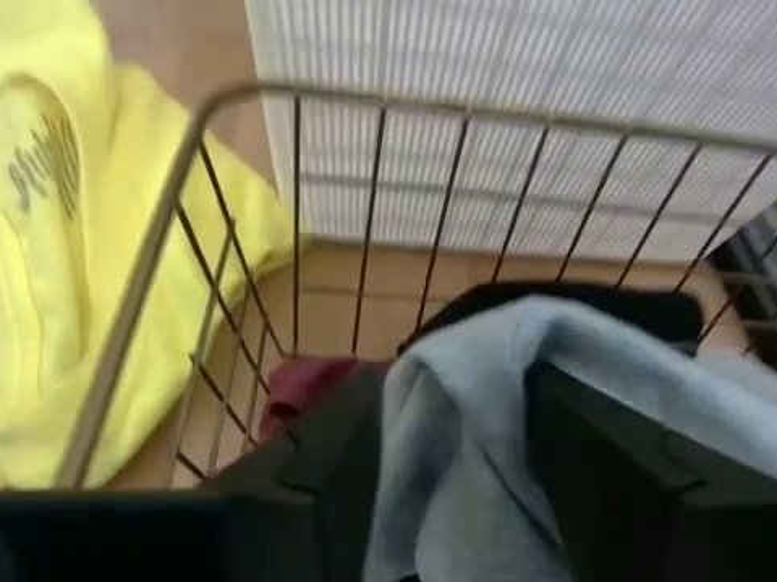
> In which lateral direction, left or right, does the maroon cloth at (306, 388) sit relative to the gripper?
left
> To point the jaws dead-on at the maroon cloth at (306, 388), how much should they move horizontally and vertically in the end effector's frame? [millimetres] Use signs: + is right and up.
(-48, -53)
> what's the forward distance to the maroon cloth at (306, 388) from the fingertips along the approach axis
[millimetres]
87
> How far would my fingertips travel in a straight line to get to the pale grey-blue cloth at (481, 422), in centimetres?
1.0
